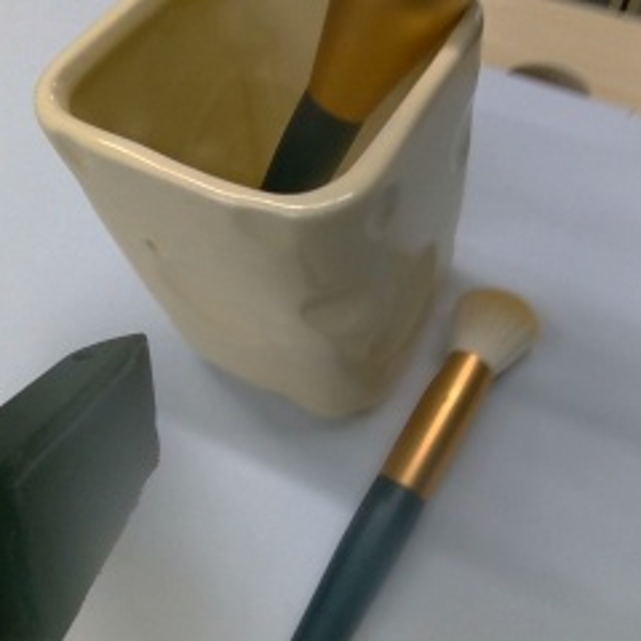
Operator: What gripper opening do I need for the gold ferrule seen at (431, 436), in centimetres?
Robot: 1.6 cm, roughly.
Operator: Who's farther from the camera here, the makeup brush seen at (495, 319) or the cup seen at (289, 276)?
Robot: The makeup brush is the more distant one.
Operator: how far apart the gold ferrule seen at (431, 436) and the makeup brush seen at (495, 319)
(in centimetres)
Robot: About 4.3 cm, straight-line.
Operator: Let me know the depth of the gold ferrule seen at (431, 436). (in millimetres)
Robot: The camera is 174 mm from the gold ferrule seen at (431, 436).
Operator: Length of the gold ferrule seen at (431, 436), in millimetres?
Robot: I'd put the gold ferrule seen at (431, 436) at 45 mm.
